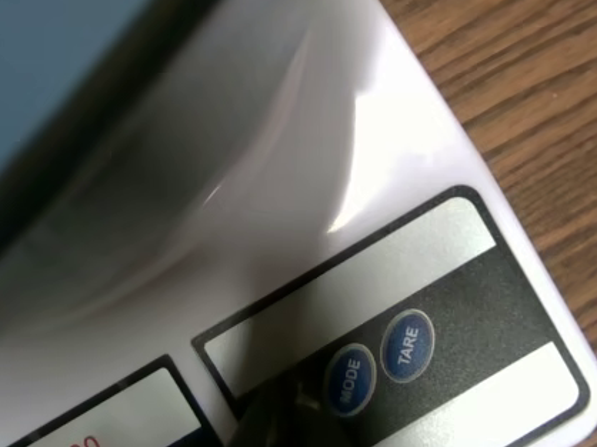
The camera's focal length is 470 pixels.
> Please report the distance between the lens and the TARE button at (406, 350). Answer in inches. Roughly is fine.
The depth is 4 inches.
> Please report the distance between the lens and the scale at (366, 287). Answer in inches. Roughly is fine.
The depth is 4 inches.
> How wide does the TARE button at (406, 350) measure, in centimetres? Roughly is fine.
Probably around 1 centimetre.
